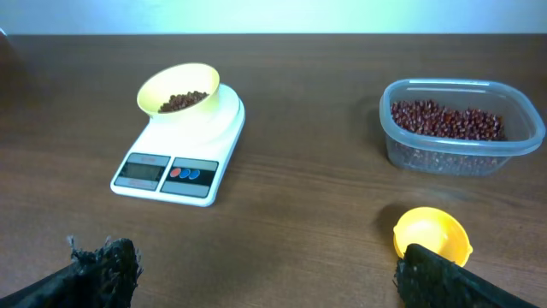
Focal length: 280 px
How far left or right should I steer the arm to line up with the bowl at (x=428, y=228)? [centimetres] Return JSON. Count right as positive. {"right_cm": 16.3}
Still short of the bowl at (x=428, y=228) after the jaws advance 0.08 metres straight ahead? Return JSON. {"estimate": true}
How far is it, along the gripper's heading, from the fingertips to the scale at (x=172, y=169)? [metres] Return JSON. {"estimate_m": 0.262}
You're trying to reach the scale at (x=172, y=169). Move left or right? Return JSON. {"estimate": "left"}
